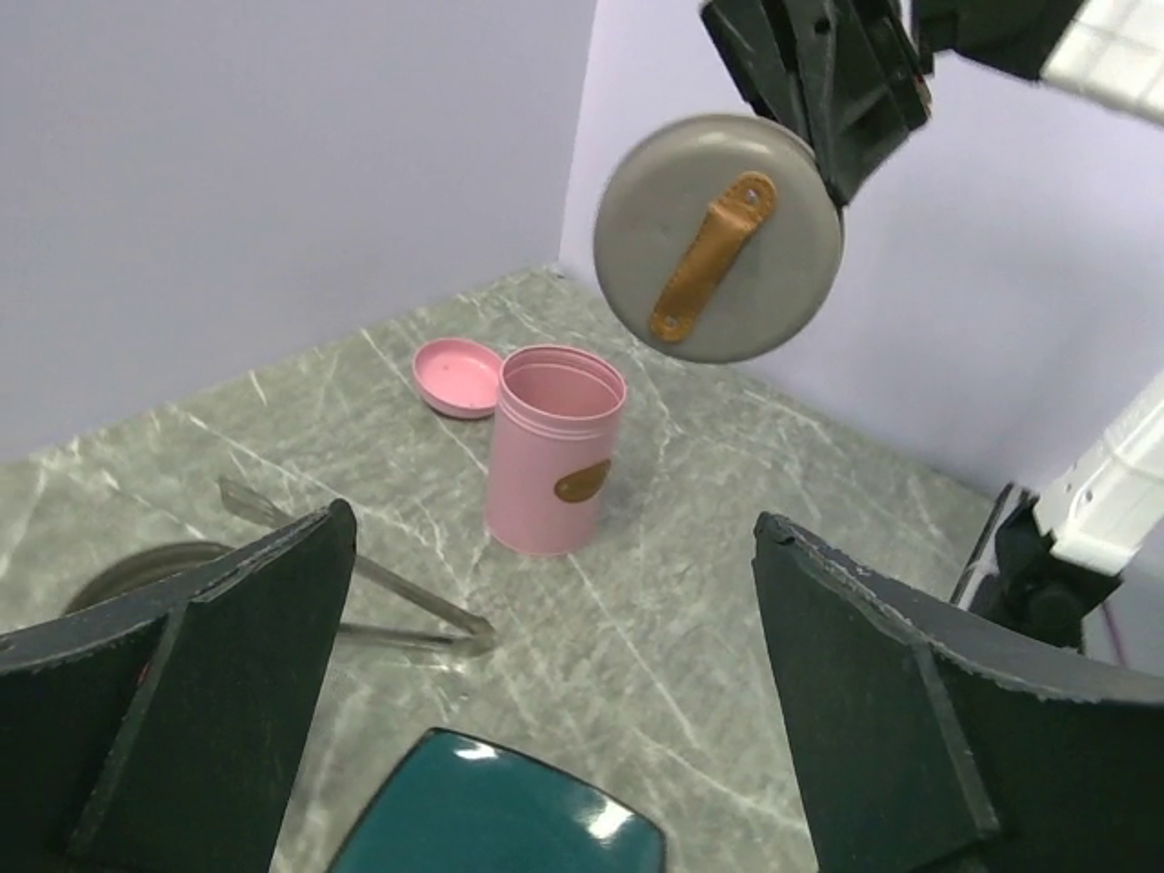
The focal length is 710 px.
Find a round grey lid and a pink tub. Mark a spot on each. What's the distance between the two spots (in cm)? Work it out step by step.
Round grey lid: at (719, 239), depth ≈ 28.6 cm
Pink tub: at (555, 453), depth ≈ 56.1 cm
Offset across the image ≈ 11.8 cm
Depth offset = 56.1 - 28.6 = 27.5 cm
Straight-line distance = √(offset across the image² + depth offset²) = √(11.8² + 27.5²) = 29.9 cm
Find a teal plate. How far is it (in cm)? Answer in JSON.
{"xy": [493, 821], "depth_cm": 43.9}
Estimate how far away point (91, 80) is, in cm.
54.2
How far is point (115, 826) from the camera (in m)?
0.08
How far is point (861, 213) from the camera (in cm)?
82.4
